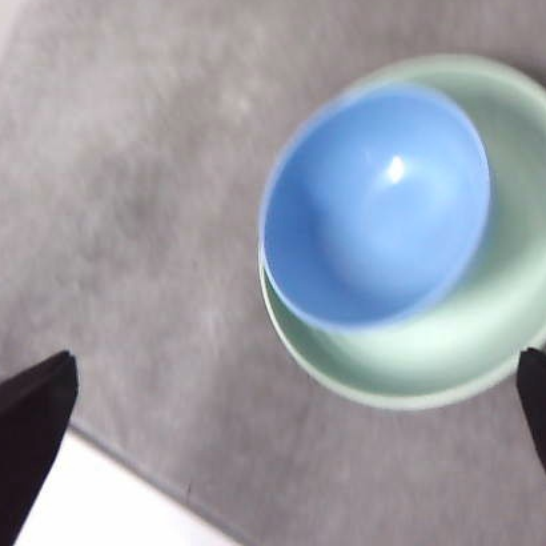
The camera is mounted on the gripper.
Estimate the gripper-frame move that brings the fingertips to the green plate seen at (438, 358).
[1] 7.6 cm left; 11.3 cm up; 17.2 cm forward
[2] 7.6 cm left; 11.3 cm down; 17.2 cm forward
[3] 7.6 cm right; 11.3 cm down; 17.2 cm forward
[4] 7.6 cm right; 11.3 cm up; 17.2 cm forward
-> 3
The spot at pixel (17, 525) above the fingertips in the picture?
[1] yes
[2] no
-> 2
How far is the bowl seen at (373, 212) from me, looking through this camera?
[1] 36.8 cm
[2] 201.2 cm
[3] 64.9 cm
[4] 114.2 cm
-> 1
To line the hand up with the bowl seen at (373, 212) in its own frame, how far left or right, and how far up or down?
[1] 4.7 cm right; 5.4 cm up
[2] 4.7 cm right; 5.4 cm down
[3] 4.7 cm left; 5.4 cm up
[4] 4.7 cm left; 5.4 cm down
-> 2
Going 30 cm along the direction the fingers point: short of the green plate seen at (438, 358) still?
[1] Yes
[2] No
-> 2
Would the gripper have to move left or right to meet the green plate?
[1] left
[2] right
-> 2
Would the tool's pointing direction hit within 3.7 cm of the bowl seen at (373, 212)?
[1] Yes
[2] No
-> 2
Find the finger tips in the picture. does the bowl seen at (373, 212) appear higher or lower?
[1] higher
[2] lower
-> 1
